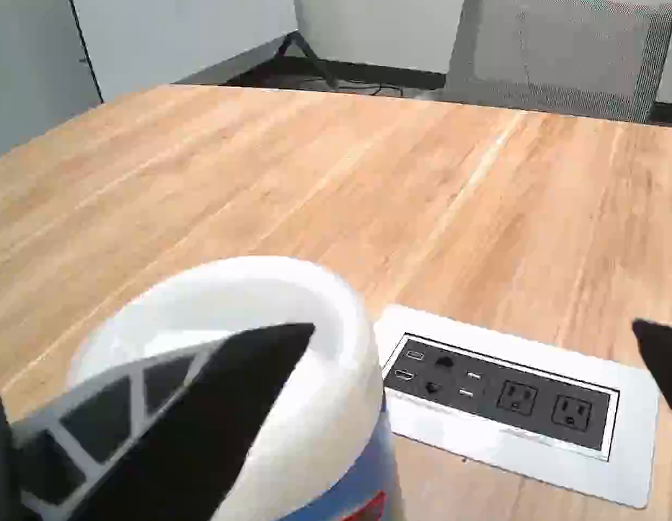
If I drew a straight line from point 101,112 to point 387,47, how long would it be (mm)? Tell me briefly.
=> As the crow flies, point 101,112 to point 387,47 is 2130 mm.
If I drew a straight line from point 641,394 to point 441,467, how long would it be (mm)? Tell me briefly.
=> As the crow flies, point 641,394 to point 441,467 is 167 mm.
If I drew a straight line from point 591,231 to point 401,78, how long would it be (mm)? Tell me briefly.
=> As the crow flies, point 591,231 to point 401,78 is 2533 mm.
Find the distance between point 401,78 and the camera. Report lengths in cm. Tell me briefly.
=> In camera coordinates, point 401,78 has a depth of 287 cm.
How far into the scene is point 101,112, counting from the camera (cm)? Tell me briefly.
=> Point 101,112 is at a depth of 102 cm.
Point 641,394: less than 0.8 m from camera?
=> yes
